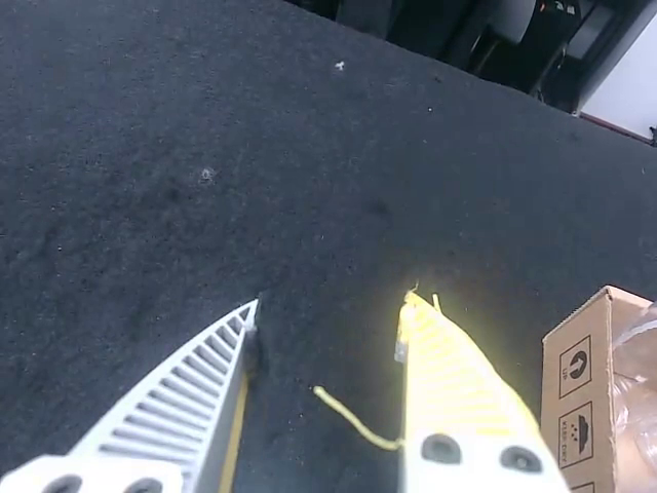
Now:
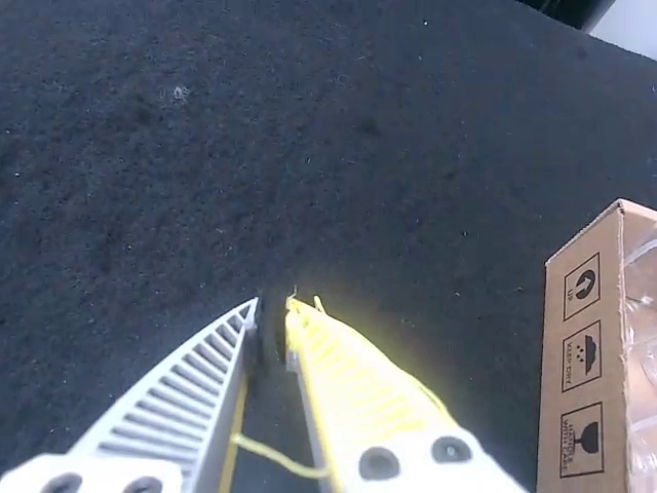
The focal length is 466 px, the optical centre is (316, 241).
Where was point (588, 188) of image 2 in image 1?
[583, 267]
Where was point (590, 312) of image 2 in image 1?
[583, 393]
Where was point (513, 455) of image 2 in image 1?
out of view
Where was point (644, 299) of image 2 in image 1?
[638, 378]
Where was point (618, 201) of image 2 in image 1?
[606, 288]
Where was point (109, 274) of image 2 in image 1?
[138, 344]
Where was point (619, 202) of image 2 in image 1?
[607, 289]
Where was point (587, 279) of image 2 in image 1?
[580, 360]
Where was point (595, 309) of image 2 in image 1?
[587, 390]
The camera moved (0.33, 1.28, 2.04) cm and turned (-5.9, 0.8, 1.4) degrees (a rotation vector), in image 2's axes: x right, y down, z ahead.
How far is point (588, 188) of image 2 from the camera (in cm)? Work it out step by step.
Same point in image 1: (583, 267)
Lens distortion: small
Without the rotation = (583, 267) rotated by (5.9, -0.8, -1.4) degrees = (574, 213)
Parallax in y = 213 - 188 = 25 px
Pixels from centre = 213 - 241 = -28 px
Depth = (focal length * move down - pixels from centre * move ahead) / parallax = (466 * 1.28 - (-28) * 2.04) / 25 = (596.48 - (-57.12)) / 25 = 653.6 / 25 = 26.1 cm
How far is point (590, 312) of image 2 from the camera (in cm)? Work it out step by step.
Same point in image 1: (583, 393)
Lens distortion: small
Without the rotation = (583, 393) rotated by (5.9, -0.8, -1.4) degrees = (570, 334)
Parallax in y = 334 - 312 = 22 px
Pixels from centre = 334 - 241 = 93 px
Depth = (focal length * move down - pixels from centre * move ahead) / parallax = (466 * 1.28 - 93 * 2.04) / 22 = (596.48 - 189.72) / 22 = 406.76 / 22 = 18.5 cm
